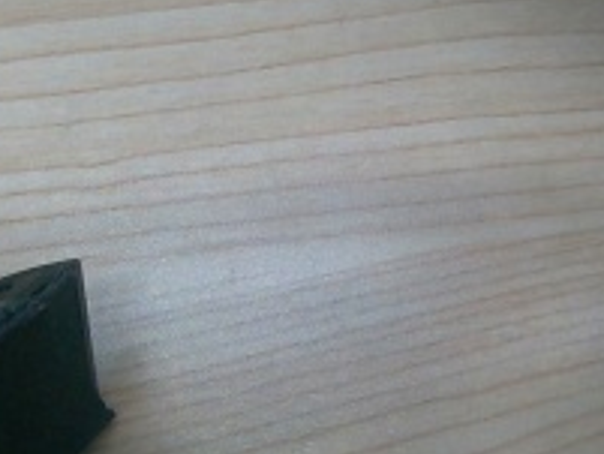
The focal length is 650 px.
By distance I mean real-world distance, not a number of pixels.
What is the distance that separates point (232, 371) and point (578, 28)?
4.52 inches

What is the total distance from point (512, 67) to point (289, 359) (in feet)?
0.28

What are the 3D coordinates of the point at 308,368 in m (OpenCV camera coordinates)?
(0.001, 0.027, 0.122)

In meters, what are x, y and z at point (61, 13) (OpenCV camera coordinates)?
(-0.058, -0.051, 0.166)

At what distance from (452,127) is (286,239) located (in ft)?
0.15

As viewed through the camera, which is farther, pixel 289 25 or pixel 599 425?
pixel 289 25

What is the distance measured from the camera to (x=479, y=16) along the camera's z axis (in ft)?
0.52

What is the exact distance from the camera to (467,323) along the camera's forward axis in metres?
0.12

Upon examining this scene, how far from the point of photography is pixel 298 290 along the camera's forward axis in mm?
129

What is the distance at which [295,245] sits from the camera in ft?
0.44

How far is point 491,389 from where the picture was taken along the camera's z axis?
11.8 centimetres

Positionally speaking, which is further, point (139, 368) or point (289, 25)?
point (289, 25)

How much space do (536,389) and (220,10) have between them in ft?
0.37

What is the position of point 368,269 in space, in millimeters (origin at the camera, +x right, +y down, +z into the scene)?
(14, 9, 130)

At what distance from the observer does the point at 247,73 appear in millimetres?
154

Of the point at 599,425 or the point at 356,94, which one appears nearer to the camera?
the point at 599,425

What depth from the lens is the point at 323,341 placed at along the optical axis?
0.407 ft

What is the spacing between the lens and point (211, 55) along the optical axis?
15.7 cm

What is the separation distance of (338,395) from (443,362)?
0.068ft

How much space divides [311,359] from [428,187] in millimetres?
44

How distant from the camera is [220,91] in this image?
152mm
